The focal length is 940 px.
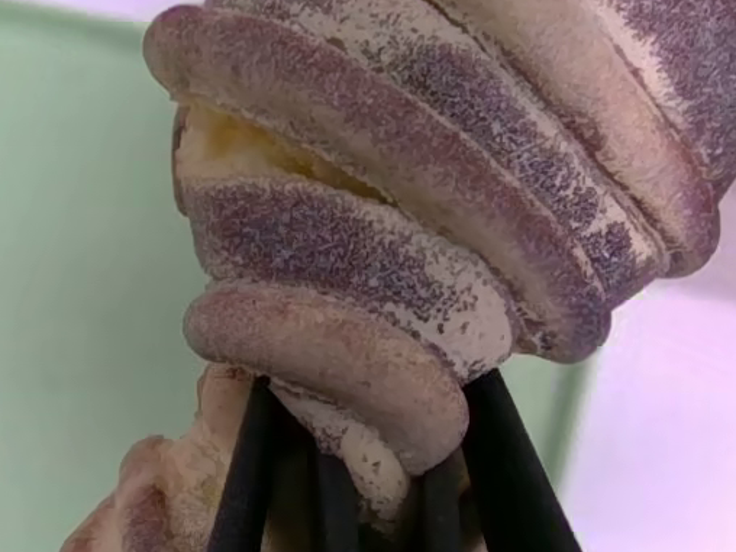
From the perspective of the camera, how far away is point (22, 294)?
0.307 meters

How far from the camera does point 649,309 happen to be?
0.305m

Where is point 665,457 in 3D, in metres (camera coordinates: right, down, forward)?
(0.090, 0.055, 0.291)

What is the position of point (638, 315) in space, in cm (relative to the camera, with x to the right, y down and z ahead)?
(8.4, 1.3, 30.5)

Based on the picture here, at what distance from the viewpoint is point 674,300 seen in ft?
1.003

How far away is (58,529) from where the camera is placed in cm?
28.3

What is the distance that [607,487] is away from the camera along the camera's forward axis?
0.288 meters

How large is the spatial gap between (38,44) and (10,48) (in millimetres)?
10

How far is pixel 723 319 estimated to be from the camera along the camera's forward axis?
0.998 ft

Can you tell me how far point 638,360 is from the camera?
300mm

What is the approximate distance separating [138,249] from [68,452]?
0.071m

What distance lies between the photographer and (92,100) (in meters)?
0.328

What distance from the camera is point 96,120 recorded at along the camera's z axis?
326 mm

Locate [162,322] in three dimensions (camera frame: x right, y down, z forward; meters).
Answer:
(-0.068, 0.015, 0.304)
